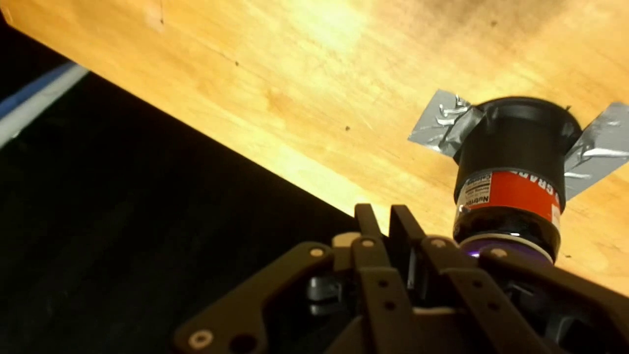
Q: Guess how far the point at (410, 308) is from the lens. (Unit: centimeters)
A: 8.9
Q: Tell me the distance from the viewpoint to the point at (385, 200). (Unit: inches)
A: 18.3
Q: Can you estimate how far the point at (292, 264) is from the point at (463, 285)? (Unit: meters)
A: 0.050
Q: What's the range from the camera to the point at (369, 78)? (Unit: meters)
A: 0.334
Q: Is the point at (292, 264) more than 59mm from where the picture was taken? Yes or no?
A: Yes
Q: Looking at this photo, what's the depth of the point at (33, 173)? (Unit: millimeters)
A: 616
